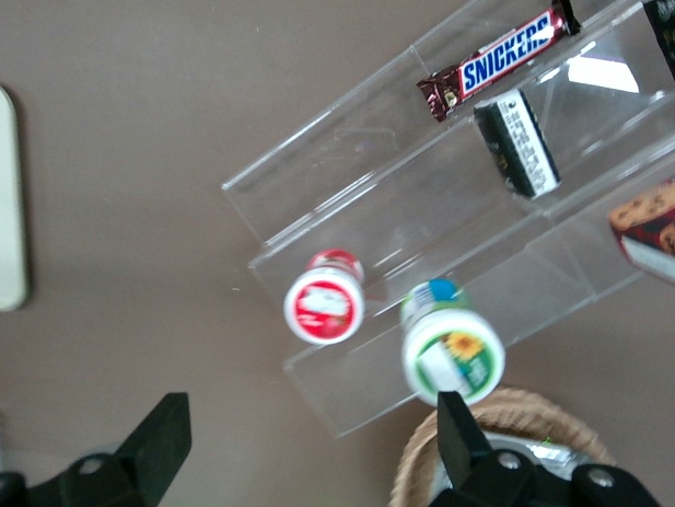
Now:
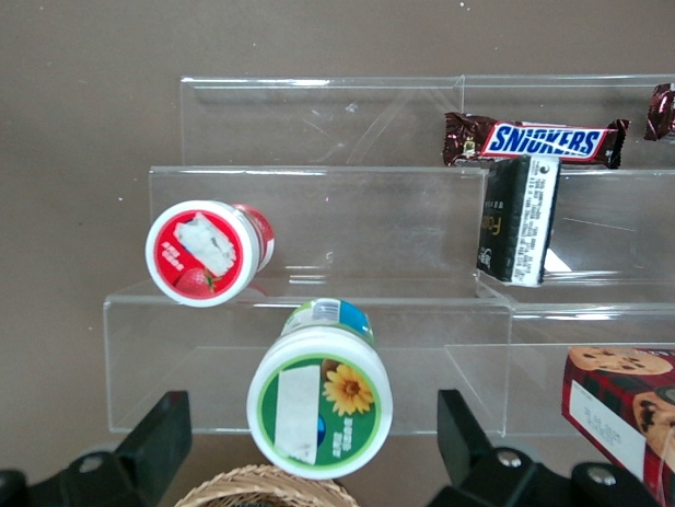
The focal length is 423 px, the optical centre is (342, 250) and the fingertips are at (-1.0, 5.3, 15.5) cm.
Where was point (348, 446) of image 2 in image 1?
[484, 373]
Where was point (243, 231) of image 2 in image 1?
[340, 279]
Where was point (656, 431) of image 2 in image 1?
out of view
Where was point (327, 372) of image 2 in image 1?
[446, 342]
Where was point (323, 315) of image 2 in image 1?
[423, 301]
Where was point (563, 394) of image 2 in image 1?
[621, 249]
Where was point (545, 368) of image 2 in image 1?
[598, 237]
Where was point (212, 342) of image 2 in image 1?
[362, 350]
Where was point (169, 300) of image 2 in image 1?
[324, 345]
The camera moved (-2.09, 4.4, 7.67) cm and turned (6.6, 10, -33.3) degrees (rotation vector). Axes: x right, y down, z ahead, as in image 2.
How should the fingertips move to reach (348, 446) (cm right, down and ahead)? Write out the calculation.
Match in image 1: (484, 373)
Lens distortion: small
Corrected for the turn = (484, 373) rotated by (-6.6, -10, 33.3) degrees = (309, 461)
Parallax in x = 309 - 348 = -39 px
Pixels from centre = 309 - 342 = -33 px
Depth = (focal length * move right - pixels from centre * move ahead) / parallax = (423 * (-2.09) - (-33) * 7.67) / (-39) = (-884.07 - (-253.11)) / (-39) = -630.96 / (-39) = 16.2 cm
Right of the camera = (x - centre x) * depth / focal length = (348 - 342) * 16.2 / 423 = 0.2 cm
Down from the camera = (y - centre y) * depth / focal length = (446 - 250) * 16.2 / 423 = 7.5 cm
From the fingertips = (right, down, depth) - fingertips = (0.2, 7.5, 16.2) - (-1.0, 5.3, 15.5) = (1.2, 2.2, 0.7) cm
Would closing now pinch that exact spot? no
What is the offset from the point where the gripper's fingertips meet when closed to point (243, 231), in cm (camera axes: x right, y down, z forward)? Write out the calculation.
Match in image 1: (340, 279)
Lens distortion: small
Corrected for the turn = (340, 279) rotated by (-6.6, -10, 33.3) degrees = (239, 299)
Parallax in y = 299 - 231 = 68 px
Pixels from centre = 299 - 250 = 49 px
Depth = (focal length * move down - pixels from centre * move ahead) / parallax = (423 * 4.4 - 49 * 7.67) / 68 = (1861.2 - 375.83) / 68 = 1485.37 / 68 = 21.8 cm
Right of the camera = (x - centre x) * depth / focal length = (243 - 342) * 21.8 / 423 = -5.1 cm
Down from the camera = (y - centre y) * depth / focal length = (231 - 250) * 21.8 / 423 = -1.0 cm
From the fingertips = (right, down, depth) - fingertips = (-5.1, -1.0, 21.8) - (-1.0, 5.3, 15.5) = (-4.1, -6.3, 6.3) cm
Would closing now pinch that exact spot? no
